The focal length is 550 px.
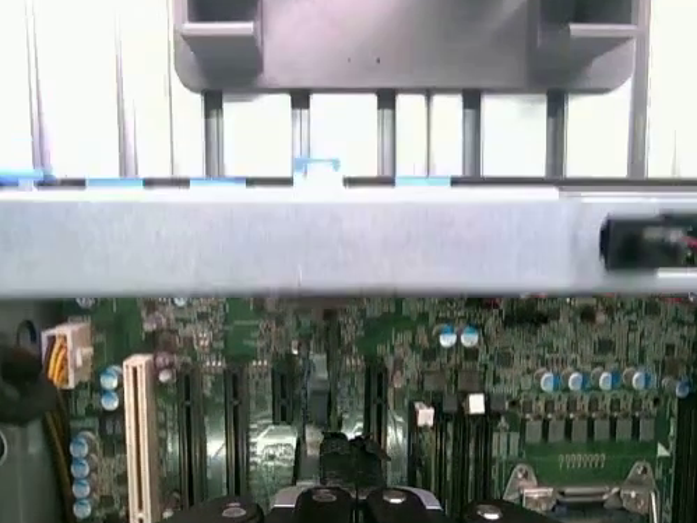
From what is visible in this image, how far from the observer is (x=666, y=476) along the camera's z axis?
0.840 ft

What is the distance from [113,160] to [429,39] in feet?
0.51

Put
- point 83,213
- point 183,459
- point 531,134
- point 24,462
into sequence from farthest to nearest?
point 531,134, point 183,459, point 24,462, point 83,213

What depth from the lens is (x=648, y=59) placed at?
266mm

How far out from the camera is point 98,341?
9.16 inches

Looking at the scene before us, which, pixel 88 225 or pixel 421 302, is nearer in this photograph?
pixel 88 225

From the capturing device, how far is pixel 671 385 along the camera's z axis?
0.25 meters

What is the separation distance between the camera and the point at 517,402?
24.8 centimetres

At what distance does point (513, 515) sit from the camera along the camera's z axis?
0.332ft

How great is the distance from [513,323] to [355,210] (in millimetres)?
175

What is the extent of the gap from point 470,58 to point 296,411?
0.18 metres

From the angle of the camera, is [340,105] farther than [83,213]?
Yes

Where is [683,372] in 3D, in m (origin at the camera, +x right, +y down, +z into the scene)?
(0.152, 0.051, 0.253)

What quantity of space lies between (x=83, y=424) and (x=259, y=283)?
19.2 centimetres

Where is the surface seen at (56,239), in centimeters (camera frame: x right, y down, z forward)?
(-4.6, -0.3, 8.5)

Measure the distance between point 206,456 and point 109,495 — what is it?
4.7 cm

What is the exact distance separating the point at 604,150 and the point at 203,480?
0.788 feet

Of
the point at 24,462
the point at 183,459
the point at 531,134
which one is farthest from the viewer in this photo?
the point at 531,134

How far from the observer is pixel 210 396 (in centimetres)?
23.8

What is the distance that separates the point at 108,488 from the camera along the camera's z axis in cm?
23.5

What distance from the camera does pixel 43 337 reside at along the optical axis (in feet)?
0.69

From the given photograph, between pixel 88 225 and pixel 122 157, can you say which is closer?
pixel 88 225

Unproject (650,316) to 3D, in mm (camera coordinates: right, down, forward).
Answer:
(135, 25, 251)
